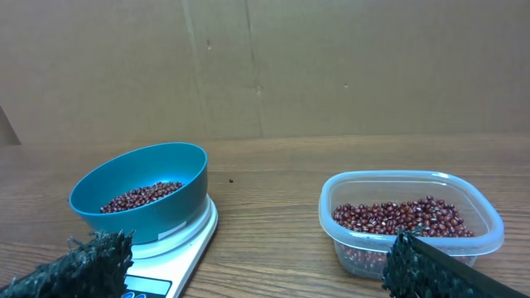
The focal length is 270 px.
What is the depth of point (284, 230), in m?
0.361
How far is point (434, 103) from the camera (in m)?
0.541
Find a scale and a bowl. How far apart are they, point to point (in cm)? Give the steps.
Scale: pixel (166, 257), depth ≈ 31.1 cm
Bowl: pixel (170, 161), depth ≈ 41.9 cm
Offset across the image ≈ 11.1 cm
Depth offset = 41.9 − 31.1 = 10.8 cm
Total distance = √(offset across the image² + depth offset²) = √(11.1² + 10.8²) = 15.5 cm
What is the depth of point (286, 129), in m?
0.635
